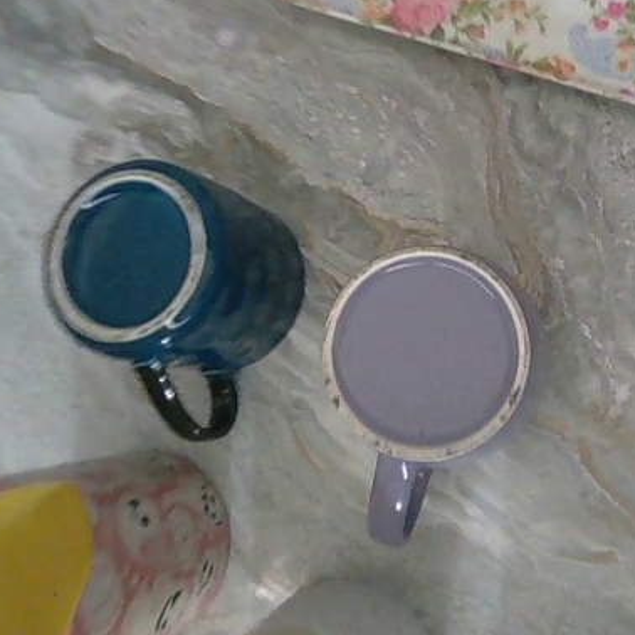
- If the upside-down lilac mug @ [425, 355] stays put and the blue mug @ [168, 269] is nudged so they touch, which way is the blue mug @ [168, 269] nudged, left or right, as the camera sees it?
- Right
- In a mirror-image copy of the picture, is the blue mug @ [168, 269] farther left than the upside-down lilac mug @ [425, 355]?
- No
